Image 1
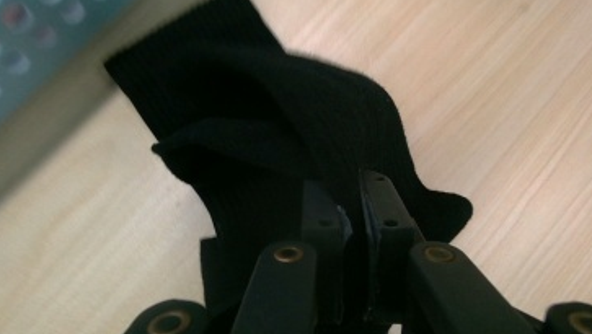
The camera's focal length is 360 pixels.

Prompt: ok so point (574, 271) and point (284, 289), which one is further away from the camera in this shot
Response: Point (574, 271)

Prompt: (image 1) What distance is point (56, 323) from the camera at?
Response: 15.7 centimeters

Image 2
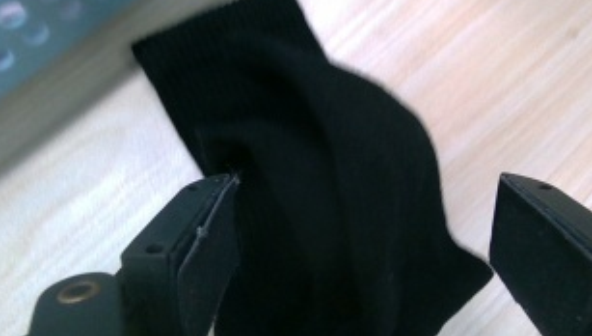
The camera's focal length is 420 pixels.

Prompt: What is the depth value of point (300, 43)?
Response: 19.0 centimeters

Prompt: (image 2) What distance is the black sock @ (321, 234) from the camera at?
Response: 17.5 centimeters

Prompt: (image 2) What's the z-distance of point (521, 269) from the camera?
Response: 8.6 centimeters

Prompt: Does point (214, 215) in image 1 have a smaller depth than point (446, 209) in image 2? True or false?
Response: True

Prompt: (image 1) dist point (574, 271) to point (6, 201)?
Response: 27.9 centimeters

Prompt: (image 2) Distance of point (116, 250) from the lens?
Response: 17.4 centimeters

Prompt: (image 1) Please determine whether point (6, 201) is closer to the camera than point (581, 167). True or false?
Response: True

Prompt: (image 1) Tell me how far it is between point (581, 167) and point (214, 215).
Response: 19.5 centimeters

